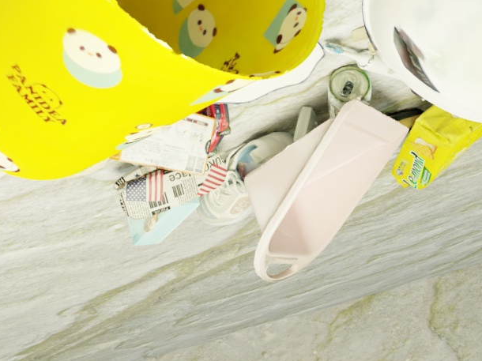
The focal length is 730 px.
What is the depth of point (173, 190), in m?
1.013
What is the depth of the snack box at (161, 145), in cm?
86.3
